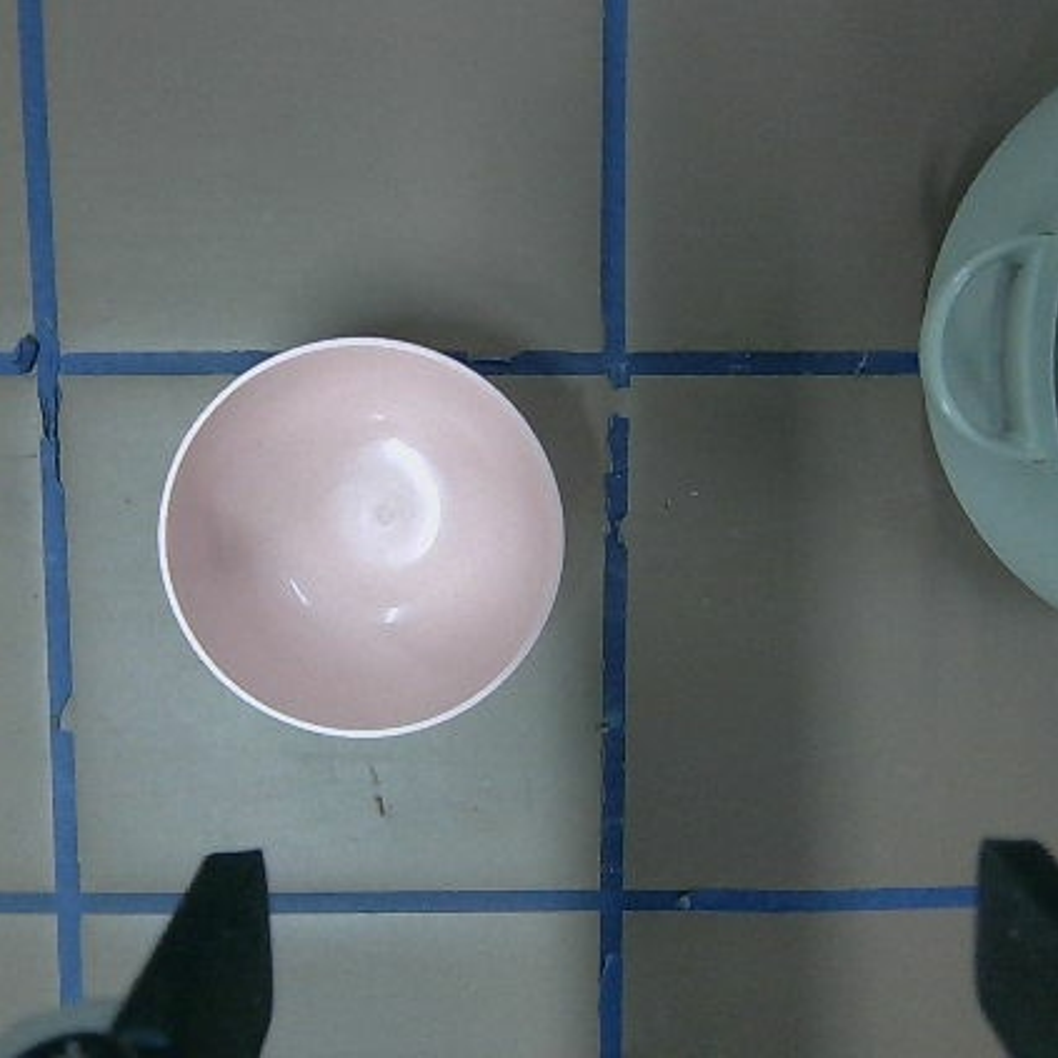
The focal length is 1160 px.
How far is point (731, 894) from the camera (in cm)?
51.1
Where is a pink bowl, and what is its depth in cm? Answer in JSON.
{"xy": [358, 534], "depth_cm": 48.6}
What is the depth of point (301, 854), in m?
0.507
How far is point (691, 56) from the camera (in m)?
0.475
